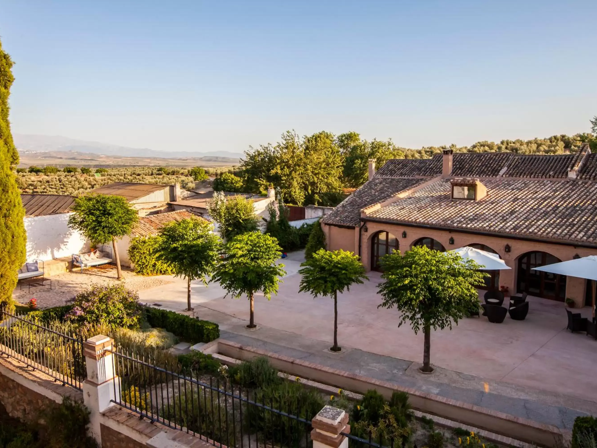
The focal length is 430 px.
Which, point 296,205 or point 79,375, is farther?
point 296,205

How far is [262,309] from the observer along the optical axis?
54.1 ft

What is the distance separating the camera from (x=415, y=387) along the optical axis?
10.3 m

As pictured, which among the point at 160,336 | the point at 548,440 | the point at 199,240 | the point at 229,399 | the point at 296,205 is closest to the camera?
the point at 548,440

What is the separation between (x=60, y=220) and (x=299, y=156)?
23135mm

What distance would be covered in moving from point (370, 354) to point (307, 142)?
33.5m

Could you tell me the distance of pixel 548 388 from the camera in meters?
10.3

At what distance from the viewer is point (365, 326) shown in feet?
47.8

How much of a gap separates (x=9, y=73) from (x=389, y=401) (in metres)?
11.6

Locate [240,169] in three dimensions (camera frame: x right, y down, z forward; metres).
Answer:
(-7.11, -6.73, 53.23)

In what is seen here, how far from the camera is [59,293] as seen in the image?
706 inches

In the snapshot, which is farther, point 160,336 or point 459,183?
point 459,183

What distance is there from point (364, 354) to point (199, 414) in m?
6.43

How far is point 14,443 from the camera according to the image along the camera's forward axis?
8883mm

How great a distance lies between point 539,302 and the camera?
16643 mm

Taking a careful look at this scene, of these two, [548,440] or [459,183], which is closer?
[548,440]

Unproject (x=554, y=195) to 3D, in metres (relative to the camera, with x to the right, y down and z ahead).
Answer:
(11.34, -1.27, 19.10)

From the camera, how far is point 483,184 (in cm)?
2270

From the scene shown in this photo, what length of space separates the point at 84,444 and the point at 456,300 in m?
8.42

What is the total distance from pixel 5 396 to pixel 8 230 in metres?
3.96

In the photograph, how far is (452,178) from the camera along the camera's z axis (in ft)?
76.5

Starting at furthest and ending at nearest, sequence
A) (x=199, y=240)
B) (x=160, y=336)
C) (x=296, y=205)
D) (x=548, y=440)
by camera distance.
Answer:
1. (x=296, y=205)
2. (x=199, y=240)
3. (x=160, y=336)
4. (x=548, y=440)

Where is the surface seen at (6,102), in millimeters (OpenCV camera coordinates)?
(-7021, -2921, 10460)
